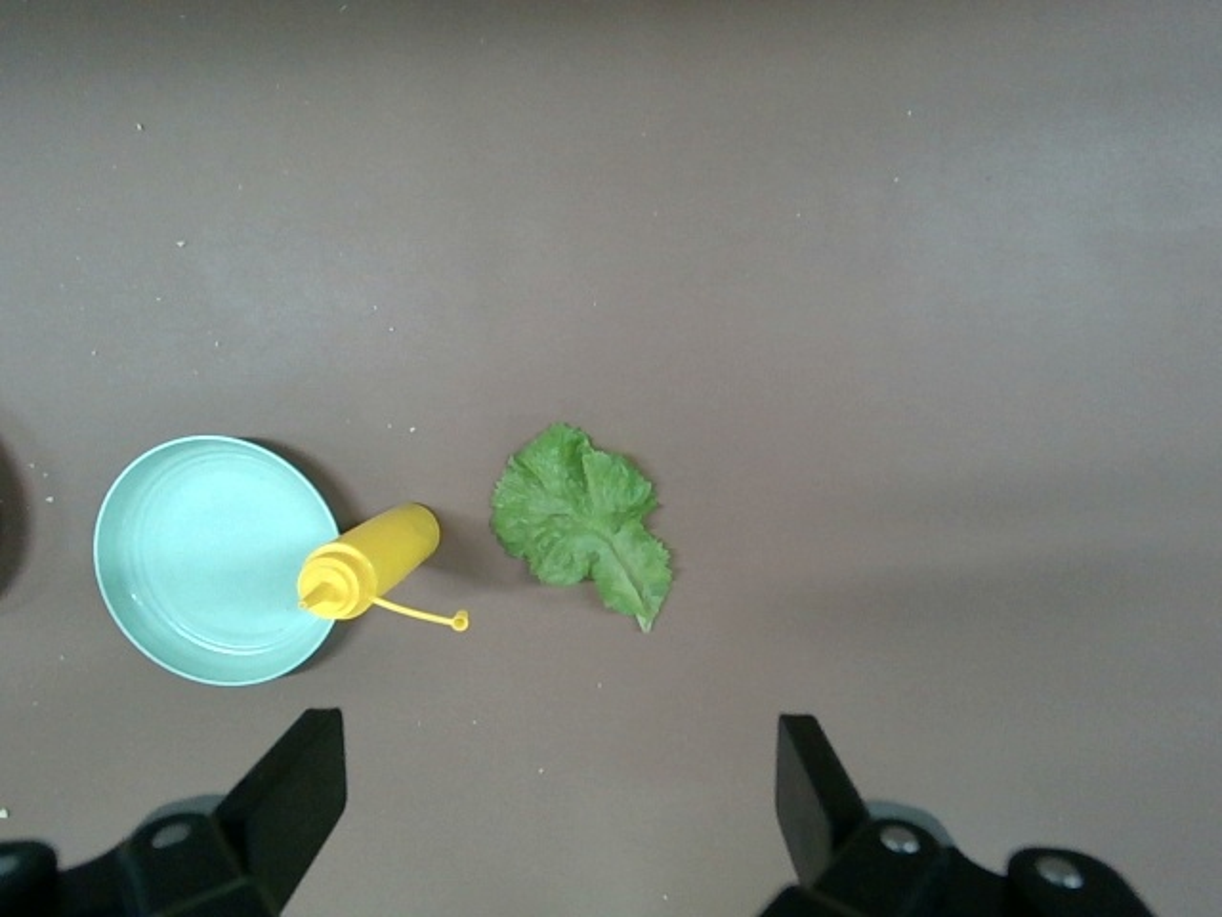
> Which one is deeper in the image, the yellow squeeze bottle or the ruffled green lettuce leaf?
ruffled green lettuce leaf
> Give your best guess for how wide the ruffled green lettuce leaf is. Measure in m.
0.142
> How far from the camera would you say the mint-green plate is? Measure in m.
0.583
